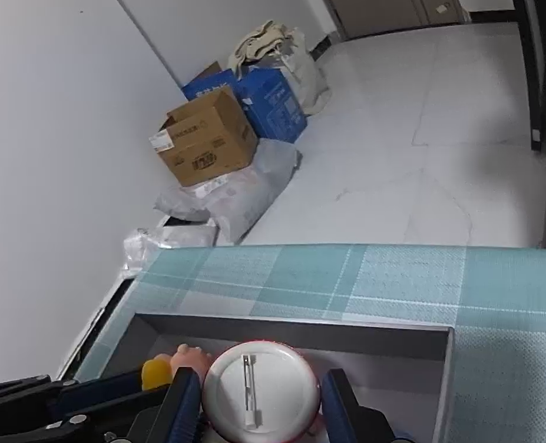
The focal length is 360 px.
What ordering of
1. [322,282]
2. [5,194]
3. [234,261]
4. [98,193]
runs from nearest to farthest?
[322,282]
[234,261]
[5,194]
[98,193]

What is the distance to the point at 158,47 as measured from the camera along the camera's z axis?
1.184 meters

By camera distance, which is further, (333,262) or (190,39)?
(190,39)

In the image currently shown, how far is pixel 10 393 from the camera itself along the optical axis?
133mm

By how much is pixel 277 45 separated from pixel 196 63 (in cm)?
32.6

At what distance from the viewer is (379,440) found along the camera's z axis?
7.4cm

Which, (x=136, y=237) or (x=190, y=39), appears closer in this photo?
(x=136, y=237)

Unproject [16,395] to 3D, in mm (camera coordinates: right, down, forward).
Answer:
(-125, 78, 127)

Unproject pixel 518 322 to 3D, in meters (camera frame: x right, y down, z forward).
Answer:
(0.132, 0.047, 0.157)

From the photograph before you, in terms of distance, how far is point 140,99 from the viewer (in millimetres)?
1128

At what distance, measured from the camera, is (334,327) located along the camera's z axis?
14.1cm

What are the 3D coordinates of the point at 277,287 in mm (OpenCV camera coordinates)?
(3, 48, 259)

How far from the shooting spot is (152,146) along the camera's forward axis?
1.175 m

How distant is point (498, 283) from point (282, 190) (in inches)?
38.87

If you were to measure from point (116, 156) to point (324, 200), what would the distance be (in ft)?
2.136

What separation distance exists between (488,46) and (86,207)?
6.078 feet

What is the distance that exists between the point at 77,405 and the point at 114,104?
1.108 metres

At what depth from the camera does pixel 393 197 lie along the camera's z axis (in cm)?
91.6

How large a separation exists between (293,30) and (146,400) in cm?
153.1

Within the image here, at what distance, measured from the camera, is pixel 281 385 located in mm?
114

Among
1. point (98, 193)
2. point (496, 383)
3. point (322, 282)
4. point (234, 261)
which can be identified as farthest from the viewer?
point (98, 193)

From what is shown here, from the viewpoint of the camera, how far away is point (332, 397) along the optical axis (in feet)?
0.311

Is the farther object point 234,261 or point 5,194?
point 5,194
